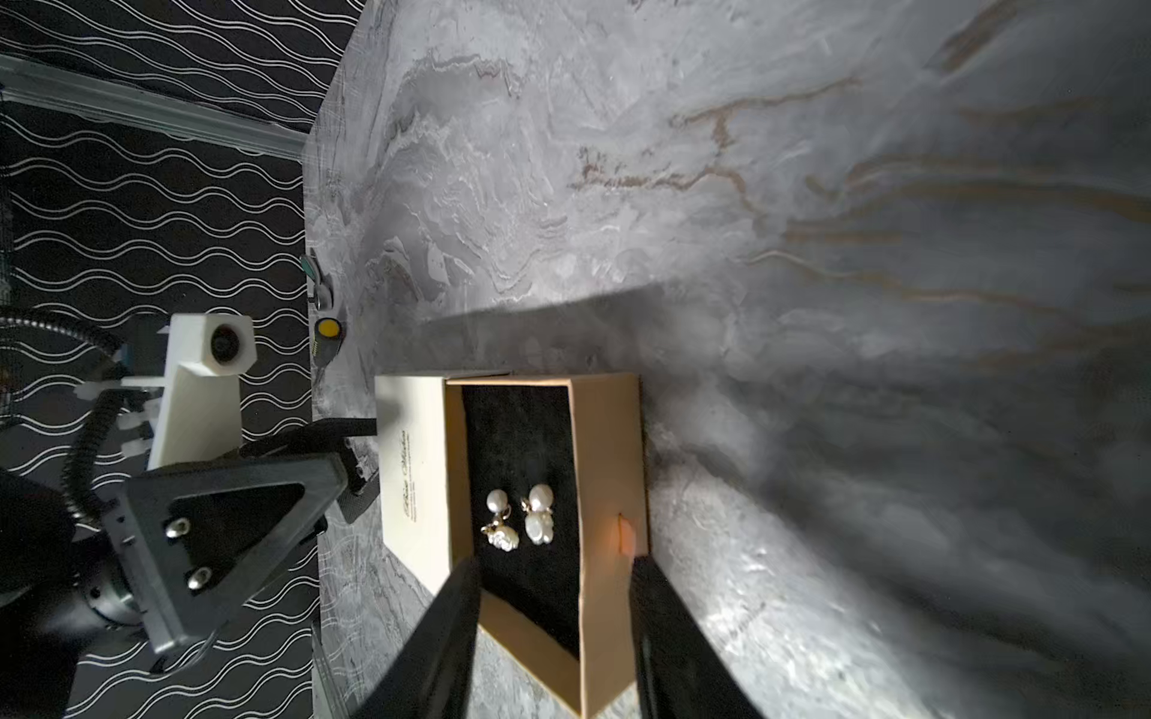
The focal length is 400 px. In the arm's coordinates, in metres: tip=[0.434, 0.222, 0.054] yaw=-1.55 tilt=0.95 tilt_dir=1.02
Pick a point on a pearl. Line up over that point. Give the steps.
Pearl: at (541, 498)
Where the gripper would land: (636, 545)
Gap right in the image ≈ -0.035 m
Gap up in the image ≈ 0.005 m
Image right, in the arm's axes = (cos(yaw), sin(yaw)) = (cos(-1.55), sin(-1.55)) = (0.021, -1.000)
Image up, in the arm's axes = (-sin(yaw), cos(yaw)) = (1.000, 0.021)
Move = gap right × image right + gap up × image up = -0.035 × (0.021, -1.000) + 0.005 × (1.000, 0.021) = (0.004, 0.035) m
Target = tip + move = (0.434, 0.222) + (0.004, 0.035) = (0.438, 0.257) m
Length of the move = √(0.004² + 0.035²) = 0.035 m
Lined up before moving (within 0.02 m)? 0.035 ≥ 0.02, so no
